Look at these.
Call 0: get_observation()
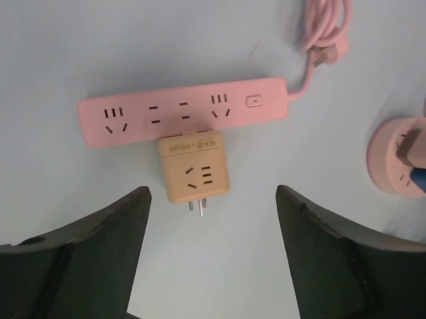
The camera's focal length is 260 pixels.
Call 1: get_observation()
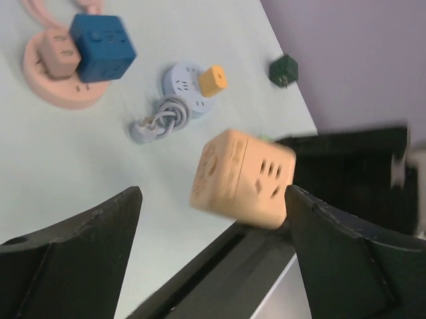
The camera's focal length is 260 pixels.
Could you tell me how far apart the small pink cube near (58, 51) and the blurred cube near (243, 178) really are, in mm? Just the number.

262

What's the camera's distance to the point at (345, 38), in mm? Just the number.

698

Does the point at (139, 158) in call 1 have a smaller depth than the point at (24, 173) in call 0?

No

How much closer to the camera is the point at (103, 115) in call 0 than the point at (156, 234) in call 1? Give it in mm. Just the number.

160

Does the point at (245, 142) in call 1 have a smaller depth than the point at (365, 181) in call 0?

Yes

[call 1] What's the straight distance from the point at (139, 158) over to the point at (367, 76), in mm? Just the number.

646

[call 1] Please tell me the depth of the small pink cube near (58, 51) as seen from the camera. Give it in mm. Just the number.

292

